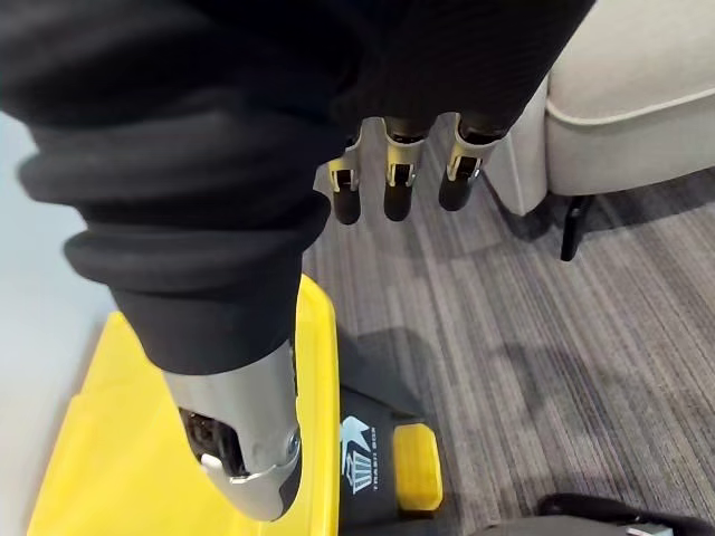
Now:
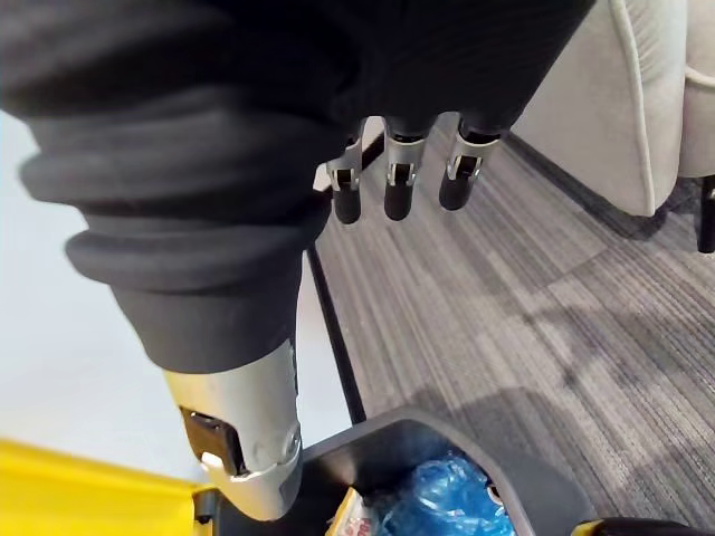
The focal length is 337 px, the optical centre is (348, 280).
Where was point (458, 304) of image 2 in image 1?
[383, 260]
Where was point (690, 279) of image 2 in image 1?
[546, 277]
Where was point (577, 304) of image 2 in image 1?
[465, 278]
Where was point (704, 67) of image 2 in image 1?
[557, 103]
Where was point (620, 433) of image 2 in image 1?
[458, 373]
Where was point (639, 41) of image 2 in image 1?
hidden
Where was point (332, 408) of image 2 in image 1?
hidden
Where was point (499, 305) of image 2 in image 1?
[413, 267]
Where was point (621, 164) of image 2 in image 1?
[504, 167]
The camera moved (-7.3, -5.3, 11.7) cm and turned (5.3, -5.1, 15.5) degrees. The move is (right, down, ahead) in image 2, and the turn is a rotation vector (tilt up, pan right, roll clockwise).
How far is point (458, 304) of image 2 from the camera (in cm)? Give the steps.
In image 1: (383, 260)
Lens distortion: small
Without the rotation = (383, 260) rotated by (-5.3, 5.1, -15.5) degrees = (411, 278)
Disparity in x = 411 - 458 = -47 px
Pixels from centre = 411 - 348 = 63 px
Depth = (focal length · move right - pixels from centre · move ahead) / disparity = (337 · (-7.3) - 63 · 11.7) / (-47) = (-2460.1 - 737.1) / (-47) = -3197.2 / (-47) = 68.0 cm
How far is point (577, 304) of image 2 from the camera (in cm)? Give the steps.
In image 1: (465, 278)
Lens distortion: small
Without the rotation = (465, 278) rotated by (-5.3, 5.1, -15.5) degrees = (499, 273)
Disparity in x = 499 - 577 = -78 px
Pixels from centre = 499 - 348 = 151 px
Depth = (focal length · move right - pixels from centre · move ahead) / disparity = (337 · (-7.3) - 151 · 11.7) / (-78) = (-2460.1 - 1766.7) / (-78) = -4226.8 / (-78) = 54.2 cm
